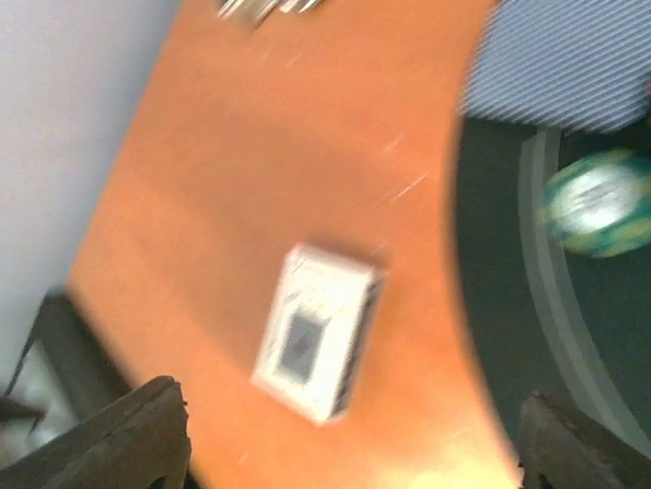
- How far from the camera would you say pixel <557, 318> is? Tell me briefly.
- The distance between the lens and pixel <557, 318> is 22.4 centimeters.
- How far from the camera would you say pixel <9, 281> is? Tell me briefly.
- The distance between the lens and pixel <9, 281> is 58.0 centimeters.
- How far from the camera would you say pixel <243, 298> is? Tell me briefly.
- The distance between the lens and pixel <243, 298> is 37.3 centimeters.
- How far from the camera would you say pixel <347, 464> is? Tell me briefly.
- The distance between the lens and pixel <347, 464> is 28.9 centimeters.
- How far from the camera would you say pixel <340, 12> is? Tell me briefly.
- The distance between the lens and pixel <340, 12> is 35.7 centimeters.
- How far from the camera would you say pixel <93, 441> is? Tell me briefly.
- The distance between the lens and pixel <93, 441> is 6.5 centimeters.
